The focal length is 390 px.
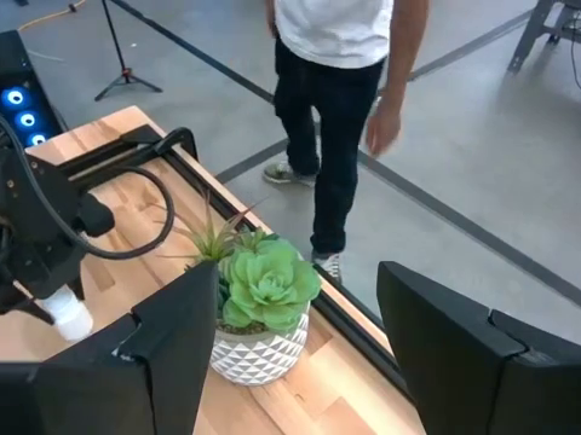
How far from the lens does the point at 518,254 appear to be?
5.461 ft

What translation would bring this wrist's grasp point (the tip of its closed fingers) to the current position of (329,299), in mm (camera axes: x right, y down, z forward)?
(45, 87, 404)

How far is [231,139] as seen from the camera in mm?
2152

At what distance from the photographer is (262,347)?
37.6 centimetres

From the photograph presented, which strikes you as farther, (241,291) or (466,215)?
(466,215)

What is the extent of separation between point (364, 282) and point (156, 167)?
3.472ft

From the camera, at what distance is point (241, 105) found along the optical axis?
2373mm

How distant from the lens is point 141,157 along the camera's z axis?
2.298ft

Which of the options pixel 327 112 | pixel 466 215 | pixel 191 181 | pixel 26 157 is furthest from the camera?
pixel 466 215

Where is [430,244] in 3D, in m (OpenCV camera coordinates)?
(0.581, 0.113, 1.685)

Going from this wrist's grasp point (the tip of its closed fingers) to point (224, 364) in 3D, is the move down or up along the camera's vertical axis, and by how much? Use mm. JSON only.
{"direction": "down", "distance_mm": 137}

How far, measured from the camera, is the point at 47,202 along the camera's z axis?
0.300 m

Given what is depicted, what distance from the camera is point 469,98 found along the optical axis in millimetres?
2433

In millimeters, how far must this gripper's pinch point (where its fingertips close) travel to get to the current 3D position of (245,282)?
266

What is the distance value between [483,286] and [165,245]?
4.462 feet

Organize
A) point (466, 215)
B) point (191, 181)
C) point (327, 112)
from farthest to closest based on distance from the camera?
point (466, 215) > point (327, 112) > point (191, 181)

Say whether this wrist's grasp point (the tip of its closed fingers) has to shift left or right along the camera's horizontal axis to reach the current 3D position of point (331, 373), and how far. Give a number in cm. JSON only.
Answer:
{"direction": "right", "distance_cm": 4.3}

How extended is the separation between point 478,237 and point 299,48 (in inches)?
45.98

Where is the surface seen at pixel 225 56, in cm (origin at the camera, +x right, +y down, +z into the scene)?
(-46.4, -115.1, 278.5)

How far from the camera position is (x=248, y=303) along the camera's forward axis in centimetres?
35.5

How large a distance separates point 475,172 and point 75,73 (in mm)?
2577

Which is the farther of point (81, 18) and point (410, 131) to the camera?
point (81, 18)

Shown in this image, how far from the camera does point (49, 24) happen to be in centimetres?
311.6

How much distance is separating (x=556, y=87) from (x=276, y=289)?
283.4 cm

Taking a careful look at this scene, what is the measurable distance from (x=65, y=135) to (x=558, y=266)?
1785 mm

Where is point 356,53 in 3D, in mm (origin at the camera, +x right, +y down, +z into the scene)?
(158, -396, 961)
